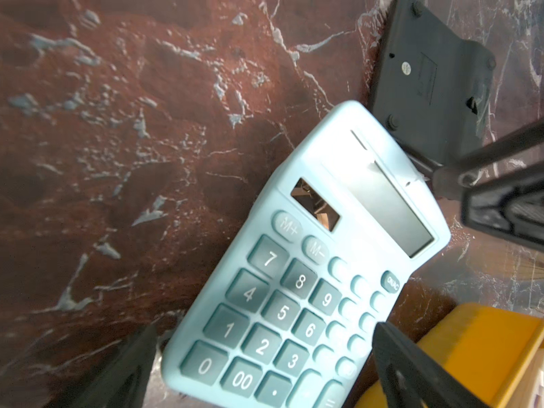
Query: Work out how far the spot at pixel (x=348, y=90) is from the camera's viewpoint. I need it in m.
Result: 0.165 m
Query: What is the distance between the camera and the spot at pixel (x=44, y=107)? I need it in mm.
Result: 81 mm
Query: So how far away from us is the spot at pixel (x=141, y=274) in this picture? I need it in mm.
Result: 99 mm
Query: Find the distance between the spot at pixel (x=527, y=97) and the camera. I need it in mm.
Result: 371 mm
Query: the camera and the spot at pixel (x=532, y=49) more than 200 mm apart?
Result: yes
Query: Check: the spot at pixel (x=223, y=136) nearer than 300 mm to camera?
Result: yes
